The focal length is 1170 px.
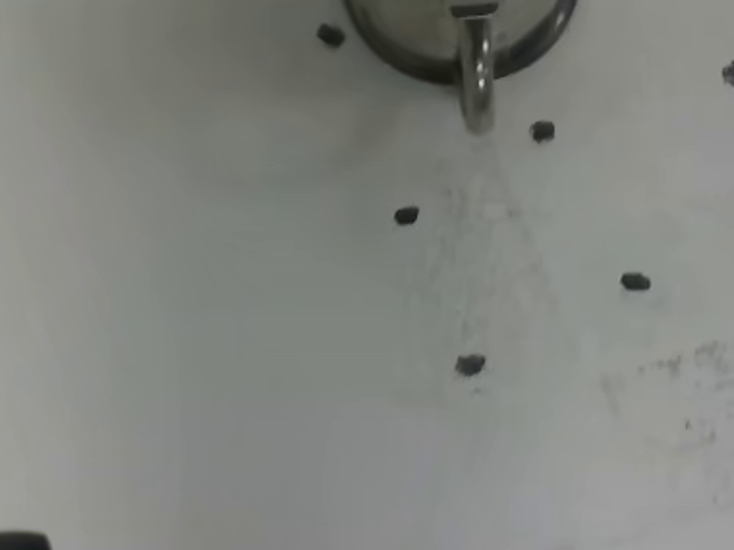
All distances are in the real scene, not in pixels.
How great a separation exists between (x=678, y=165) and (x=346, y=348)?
0.484ft

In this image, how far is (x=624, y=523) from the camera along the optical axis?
438mm

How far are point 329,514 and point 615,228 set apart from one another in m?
0.16

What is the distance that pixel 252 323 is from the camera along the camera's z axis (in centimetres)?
46.2

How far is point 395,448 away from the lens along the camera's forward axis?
17.71 inches

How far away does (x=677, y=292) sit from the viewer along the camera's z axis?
44.7 cm

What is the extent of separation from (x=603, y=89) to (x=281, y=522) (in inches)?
8.29

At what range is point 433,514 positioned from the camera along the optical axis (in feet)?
1.46

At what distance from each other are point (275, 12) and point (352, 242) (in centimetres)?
9.9

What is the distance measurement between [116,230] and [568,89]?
7.42 inches

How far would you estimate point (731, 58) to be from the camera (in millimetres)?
457

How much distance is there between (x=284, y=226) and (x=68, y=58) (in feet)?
0.37

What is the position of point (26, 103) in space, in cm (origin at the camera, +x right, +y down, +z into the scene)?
(-13.8, -7.0, 48.3)

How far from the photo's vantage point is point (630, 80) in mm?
461

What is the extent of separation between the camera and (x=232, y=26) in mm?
479

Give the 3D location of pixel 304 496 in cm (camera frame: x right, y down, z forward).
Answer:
(-2.4, 8.6, 45.1)

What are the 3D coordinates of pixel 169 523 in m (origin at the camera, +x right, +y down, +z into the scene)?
(-0.076, 0.096, 0.454)

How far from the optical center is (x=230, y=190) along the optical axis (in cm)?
47.0
